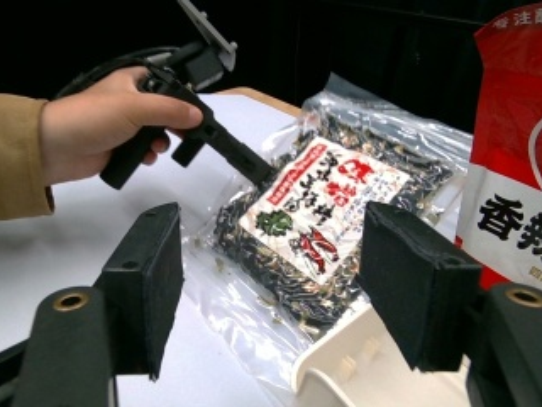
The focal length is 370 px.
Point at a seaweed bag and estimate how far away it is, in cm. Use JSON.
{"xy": [368, 153], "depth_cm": 32.3}
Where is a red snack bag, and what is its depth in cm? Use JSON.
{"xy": [529, 231], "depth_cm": 22.3}
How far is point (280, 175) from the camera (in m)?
0.344
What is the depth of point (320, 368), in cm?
21.7
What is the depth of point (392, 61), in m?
1.500
